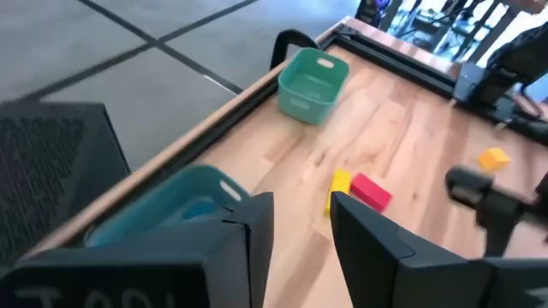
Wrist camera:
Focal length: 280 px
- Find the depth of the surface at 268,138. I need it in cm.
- ~45.6 cm
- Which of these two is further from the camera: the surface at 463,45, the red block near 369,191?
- the surface at 463,45
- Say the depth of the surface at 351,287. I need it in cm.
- ~8.4 cm
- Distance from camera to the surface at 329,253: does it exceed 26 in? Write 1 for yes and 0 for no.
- 0
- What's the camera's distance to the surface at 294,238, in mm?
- ~356 mm
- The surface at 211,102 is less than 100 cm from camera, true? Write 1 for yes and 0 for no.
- 0
